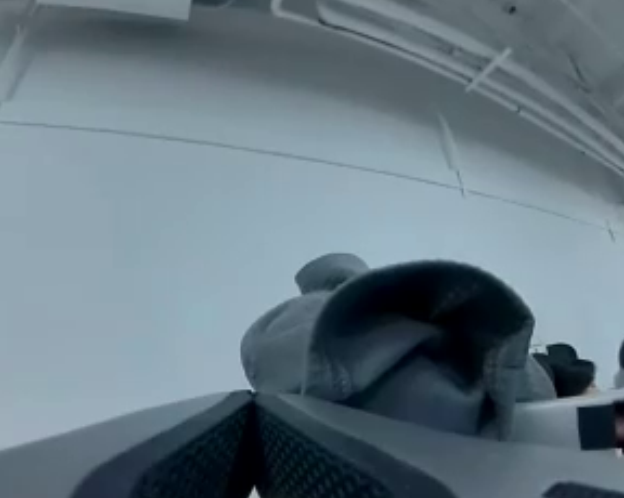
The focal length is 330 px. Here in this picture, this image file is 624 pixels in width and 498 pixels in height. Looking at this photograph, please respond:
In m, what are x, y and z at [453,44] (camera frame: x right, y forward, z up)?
(0.904, 1.760, 1.224)

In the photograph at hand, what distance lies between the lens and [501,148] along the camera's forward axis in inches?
102.18

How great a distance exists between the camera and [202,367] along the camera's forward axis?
110.9 centimetres

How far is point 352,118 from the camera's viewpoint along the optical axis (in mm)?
1933

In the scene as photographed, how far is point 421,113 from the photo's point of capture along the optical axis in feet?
7.427

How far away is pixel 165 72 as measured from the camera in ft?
4.996

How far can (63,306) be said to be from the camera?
962mm

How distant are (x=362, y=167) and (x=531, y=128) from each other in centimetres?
257.7

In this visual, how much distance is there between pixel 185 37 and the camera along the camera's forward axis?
167.8 cm

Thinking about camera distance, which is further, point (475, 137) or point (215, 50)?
point (475, 137)

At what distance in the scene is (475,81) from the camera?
1.993 meters

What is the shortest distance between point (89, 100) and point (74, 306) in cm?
103.5

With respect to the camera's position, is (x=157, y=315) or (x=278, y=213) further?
(x=278, y=213)

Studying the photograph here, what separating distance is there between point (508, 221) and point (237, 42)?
2.202m

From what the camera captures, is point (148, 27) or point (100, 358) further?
point (148, 27)

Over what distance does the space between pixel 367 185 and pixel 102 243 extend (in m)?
1.325

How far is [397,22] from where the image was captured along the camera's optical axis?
1666 mm

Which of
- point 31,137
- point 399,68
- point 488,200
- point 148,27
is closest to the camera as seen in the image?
point 31,137

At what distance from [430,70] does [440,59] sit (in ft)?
3.013

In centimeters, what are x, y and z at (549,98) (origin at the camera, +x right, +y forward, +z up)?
(193.7, 225.5, 115.7)

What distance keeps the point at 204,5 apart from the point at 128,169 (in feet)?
3.906

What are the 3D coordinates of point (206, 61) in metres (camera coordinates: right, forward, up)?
(-0.585, 1.663, 1.099)

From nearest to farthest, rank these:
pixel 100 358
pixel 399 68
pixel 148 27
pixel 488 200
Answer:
1. pixel 100 358
2. pixel 148 27
3. pixel 488 200
4. pixel 399 68
